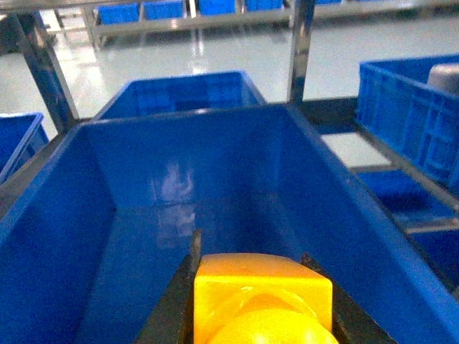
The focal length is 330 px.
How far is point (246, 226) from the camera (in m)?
0.546
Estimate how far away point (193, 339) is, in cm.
7.3
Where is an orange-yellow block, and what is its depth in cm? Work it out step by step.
Location: (264, 306)
Opposite edges: (194, 317), (331, 317)
Span in the image = 331 - 194 = 137 px
Real span: about 3.0 cm
Distance = focal length * real span / span in the image = 330 * 3.0 / 137 = 7.2 cm
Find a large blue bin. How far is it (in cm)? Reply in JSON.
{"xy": [228, 89], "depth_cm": 93.1}
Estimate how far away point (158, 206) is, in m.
0.608
